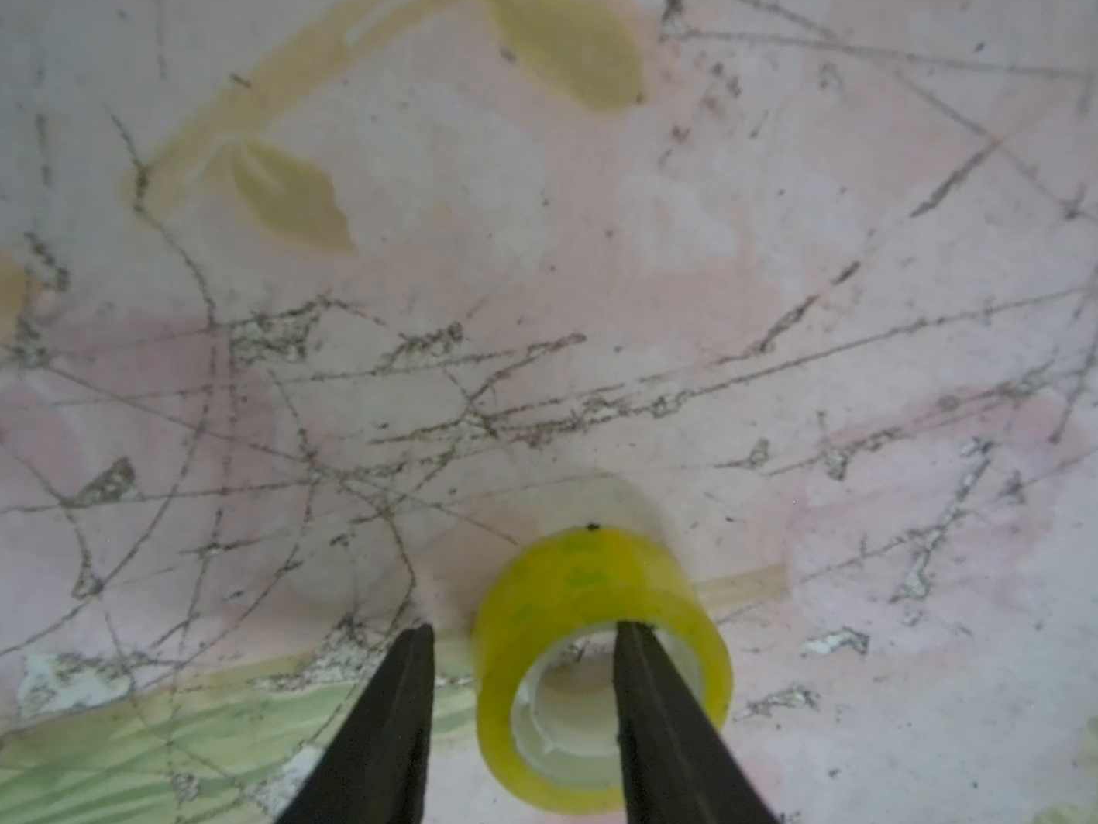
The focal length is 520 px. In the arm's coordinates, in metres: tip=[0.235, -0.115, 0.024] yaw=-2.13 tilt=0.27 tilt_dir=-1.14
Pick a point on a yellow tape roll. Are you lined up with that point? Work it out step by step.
Yellow tape roll: pixel (591, 576)
Spot straight below the gripper: (524, 658)
Gap right in the picture ≈ 0.013 m
Gap up in the picture ≈ 0.014 m
Picture right, in the arm's axes = (cos(yaw), sin(yaw)) = (cos(-2.13), sin(-2.13)) = (-0.531, -0.848)
Picture up, in the arm's axes = (-sin(yaw), cos(yaw)) = (0.848, -0.531)
Move = gap right × picture right + gap up × picture up = 0.013 × (-0.531, -0.848) + 0.014 × (0.848, -0.531) = (0.005, -0.018) m
Target = tip + move = (0.235, -0.115) + (0.005, -0.018) = (0.240, -0.133) m
Distance to move = √(0.005² + (-0.018)²) = 0.019 m
Lined up (within 0.02 m)? 0.019 < 0.02, so yes
